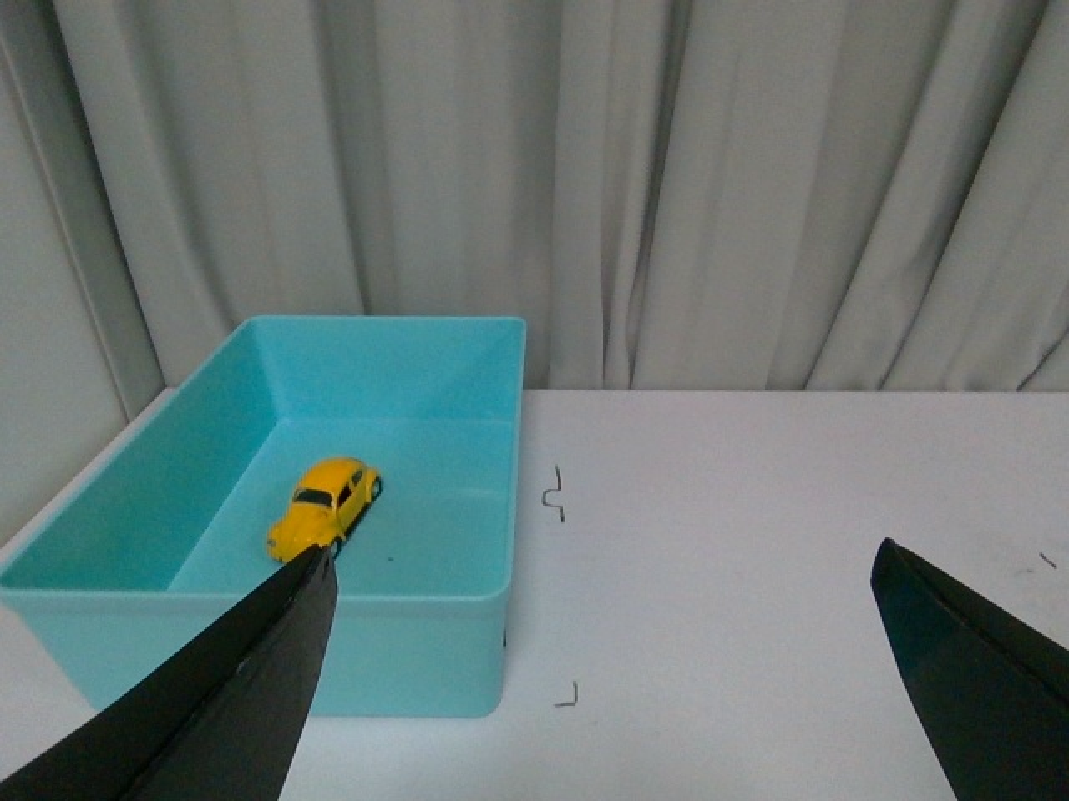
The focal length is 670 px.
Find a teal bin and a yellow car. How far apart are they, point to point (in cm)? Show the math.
Teal bin: at (406, 571), depth ≈ 44.8 cm
Yellow car: at (339, 488), depth ≈ 44.8 cm
Difference in the image plane ≈ 7.2 cm
Depth difference = 44.8 − 44.8 = 0.0 cm
Straight-line distance = √(difference in the image plane² + depth difference²) = √(7.2² + 0.0²) = 7.2 cm
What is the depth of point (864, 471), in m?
0.572
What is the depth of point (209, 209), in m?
0.518
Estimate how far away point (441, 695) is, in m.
0.337
